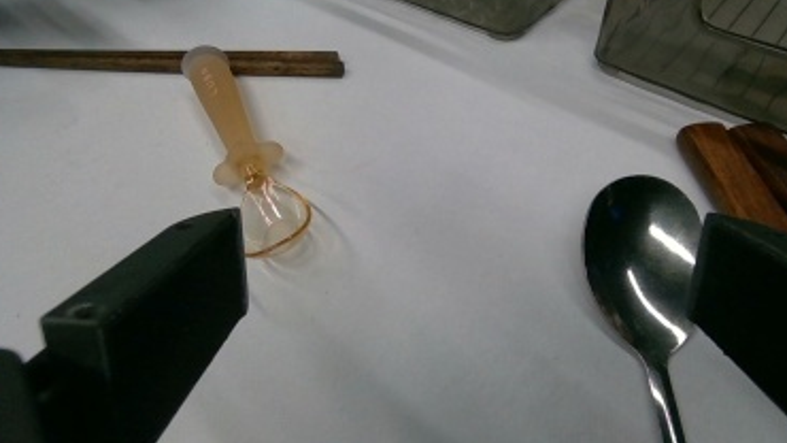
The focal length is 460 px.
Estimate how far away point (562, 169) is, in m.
0.17
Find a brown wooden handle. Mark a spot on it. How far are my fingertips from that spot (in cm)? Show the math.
Where the fingertips would meet: pixel (455, 225), depth ≈ 11.2 cm
Brown wooden handle: pixel (737, 190), depth ≈ 14.5 cm
Ahead = object depth − fingertip depth = 14.5 − 11.2 = 3.3 cm
Right of the fingertips ≈ 9.2 cm
Down from the fingertips ≈ -0.8 cm
Distance = √(ahead² + right² + down²) = √(3.3² + 9.2² + (-0.8)²) = 9.8 cm
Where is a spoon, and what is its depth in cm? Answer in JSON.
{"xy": [643, 224], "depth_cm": 13.2}
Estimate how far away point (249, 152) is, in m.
0.17
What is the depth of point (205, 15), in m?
0.27
